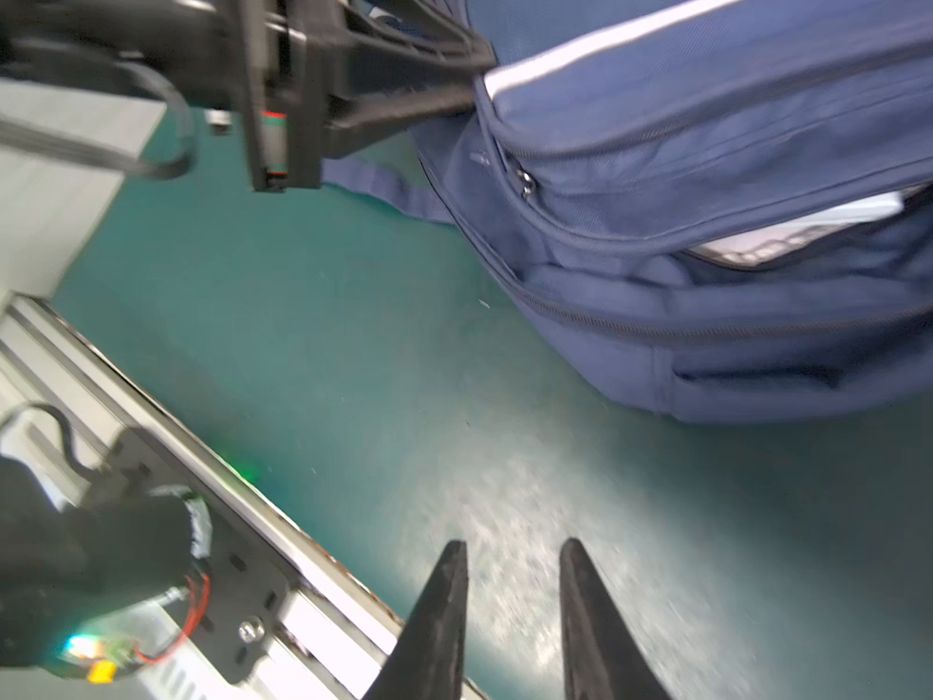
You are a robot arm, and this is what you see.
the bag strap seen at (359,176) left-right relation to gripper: Left
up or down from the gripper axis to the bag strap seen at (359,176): Up
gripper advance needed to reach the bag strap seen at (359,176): 0.268 m
